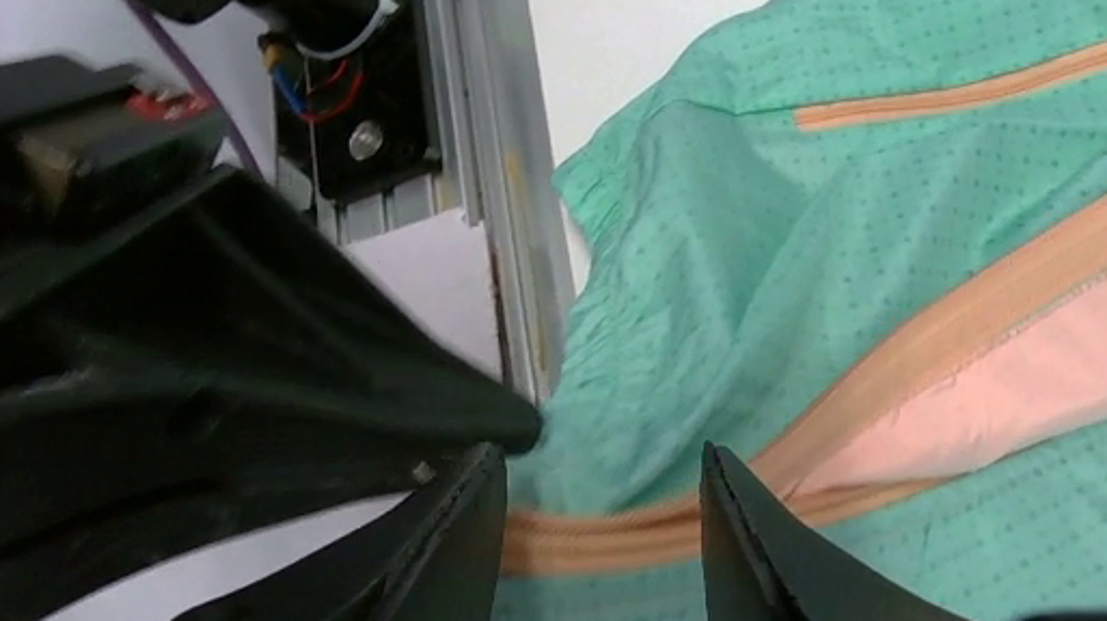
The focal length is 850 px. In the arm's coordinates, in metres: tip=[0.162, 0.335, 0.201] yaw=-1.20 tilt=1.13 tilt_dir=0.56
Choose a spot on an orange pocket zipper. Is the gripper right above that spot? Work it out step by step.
Orange pocket zipper: at (1030, 78)
Where the gripper would land: (804, 505)
Offset right in the picture ≈ 0.089 m
Offset up in the picture ≈ 0.152 m
Picture right, in the arm's axes = (cos(yaw), sin(yaw)) = (cos(-1.20), sin(-1.20)) = (0.362, -0.932)
Picture up, in the arm's axes = (-sin(yaw), cos(yaw)) = (0.932, 0.362)
Move = offset right × picture right + offset up × picture up = 0.089 × (0.362, -0.932) + 0.152 × (0.932, 0.362) = (0.174, -0.028) m
New position = tip + move = (0.162, 0.335) + (0.174, -0.028) = (0.336, 0.307) m
Length of the move = √(0.174² + (-0.028)²) = 0.176 m
Lined up (within 0.02 m)? 0.176 ≥ 0.02, so no
